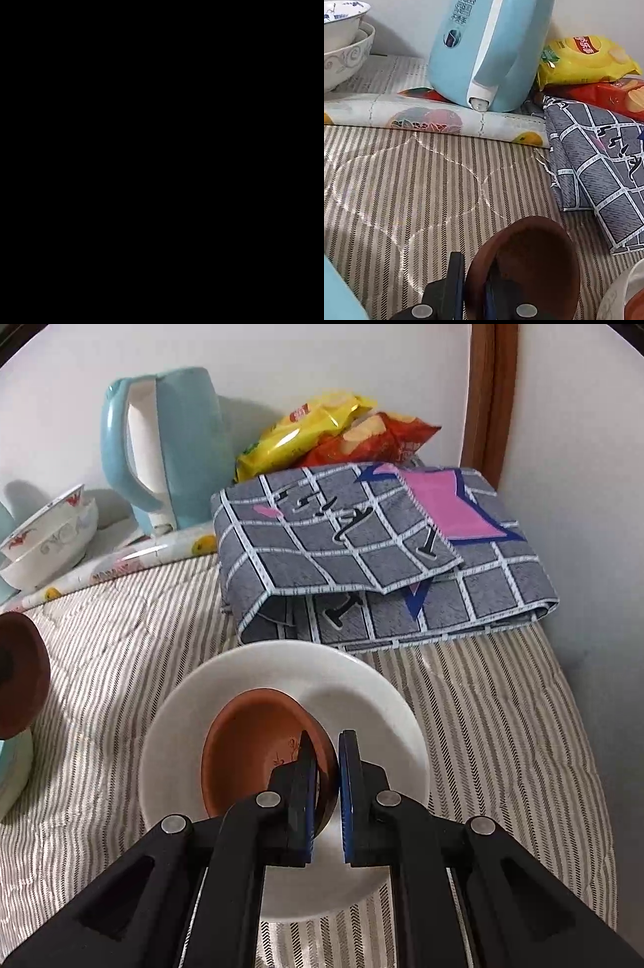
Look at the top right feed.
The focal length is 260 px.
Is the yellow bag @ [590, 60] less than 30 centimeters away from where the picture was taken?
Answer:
no
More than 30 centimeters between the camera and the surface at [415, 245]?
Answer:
no
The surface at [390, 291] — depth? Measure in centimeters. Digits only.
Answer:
17.2
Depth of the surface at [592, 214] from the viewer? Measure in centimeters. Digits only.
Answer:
28.6
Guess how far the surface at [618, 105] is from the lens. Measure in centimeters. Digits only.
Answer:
33.7
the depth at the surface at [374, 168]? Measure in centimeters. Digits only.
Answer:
24.2
